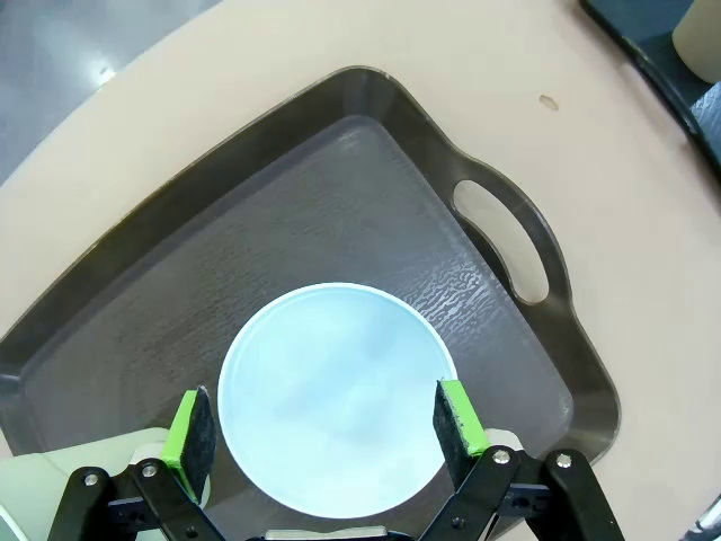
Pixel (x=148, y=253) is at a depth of 25 cm.
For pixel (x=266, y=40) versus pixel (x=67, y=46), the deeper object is pixel (x=67, y=46).
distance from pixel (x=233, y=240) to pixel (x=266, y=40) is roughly 16 cm
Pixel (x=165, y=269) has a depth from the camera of 25 cm.
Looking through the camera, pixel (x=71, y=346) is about 25 cm away.
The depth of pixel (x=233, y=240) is 25 cm.
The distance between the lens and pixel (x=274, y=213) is 25 cm.
